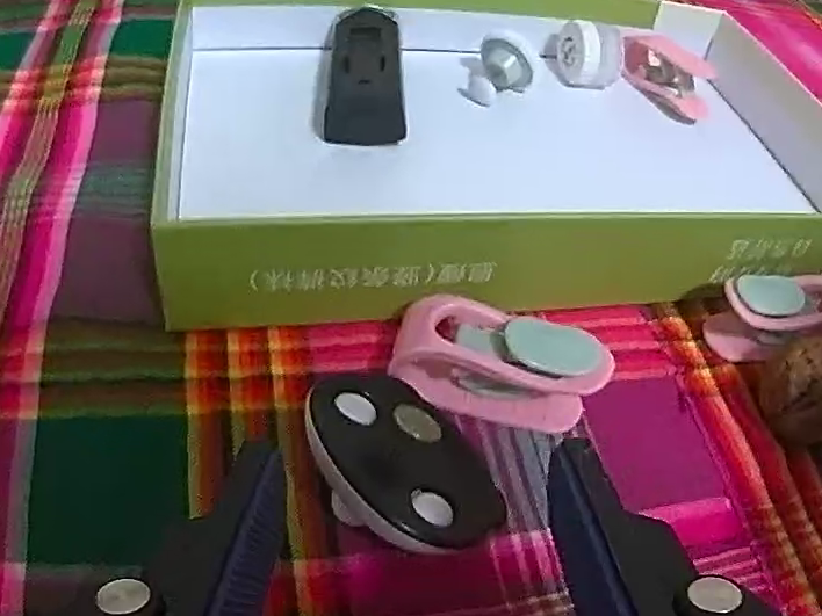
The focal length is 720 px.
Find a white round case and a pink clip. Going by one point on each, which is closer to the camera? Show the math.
White round case: at (585, 53), depth ≈ 27.0 cm
Pink clip: at (498, 376), depth ≈ 15.7 cm
Compare the depths: 15.7 < 27.0
Answer: pink clip
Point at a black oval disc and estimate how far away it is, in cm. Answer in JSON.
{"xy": [405, 469], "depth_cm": 13.4}
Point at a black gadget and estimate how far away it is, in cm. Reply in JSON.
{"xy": [365, 80], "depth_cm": 22.8}
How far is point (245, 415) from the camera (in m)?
0.158
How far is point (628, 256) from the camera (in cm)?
18.2
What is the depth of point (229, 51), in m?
0.266
